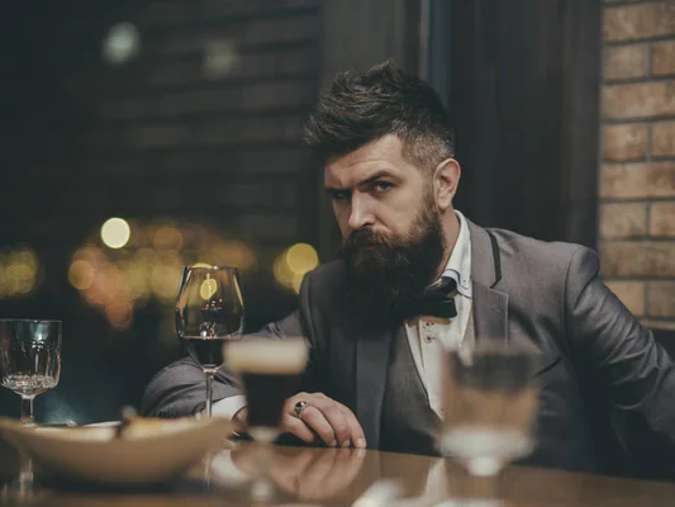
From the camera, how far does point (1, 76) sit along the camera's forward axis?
166 inches

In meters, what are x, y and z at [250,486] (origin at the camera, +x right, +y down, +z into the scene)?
(-0.11, 0.28, 1.16)

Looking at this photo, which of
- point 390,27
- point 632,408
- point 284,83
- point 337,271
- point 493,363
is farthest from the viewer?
point 284,83

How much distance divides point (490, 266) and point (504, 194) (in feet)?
1.84

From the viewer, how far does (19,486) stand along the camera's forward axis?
3.86ft

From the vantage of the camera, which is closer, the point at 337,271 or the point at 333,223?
the point at 337,271

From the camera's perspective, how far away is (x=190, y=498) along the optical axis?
1.09 m

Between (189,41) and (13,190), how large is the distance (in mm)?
1097

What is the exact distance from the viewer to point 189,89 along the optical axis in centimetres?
374

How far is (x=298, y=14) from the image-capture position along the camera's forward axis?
3.28 m

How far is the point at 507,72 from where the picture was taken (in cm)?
262

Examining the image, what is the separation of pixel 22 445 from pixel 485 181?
1747mm

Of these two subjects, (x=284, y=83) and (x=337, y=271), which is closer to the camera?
(x=337, y=271)

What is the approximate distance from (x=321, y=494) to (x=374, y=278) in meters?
1.01

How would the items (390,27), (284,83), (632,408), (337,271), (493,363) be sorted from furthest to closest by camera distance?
(284,83)
(390,27)
(337,271)
(632,408)
(493,363)

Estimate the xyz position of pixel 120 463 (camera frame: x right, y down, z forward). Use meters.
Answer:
(-0.25, 0.24, 1.08)

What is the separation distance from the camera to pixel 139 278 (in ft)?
12.7

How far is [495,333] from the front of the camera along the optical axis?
202 cm

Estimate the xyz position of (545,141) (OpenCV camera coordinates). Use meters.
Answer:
(0.56, -0.30, 2.55)

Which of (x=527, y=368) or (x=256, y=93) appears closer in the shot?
(x=527, y=368)

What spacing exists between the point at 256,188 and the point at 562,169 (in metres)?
1.36

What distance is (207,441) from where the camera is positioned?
110cm

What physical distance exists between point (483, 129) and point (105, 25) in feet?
6.61
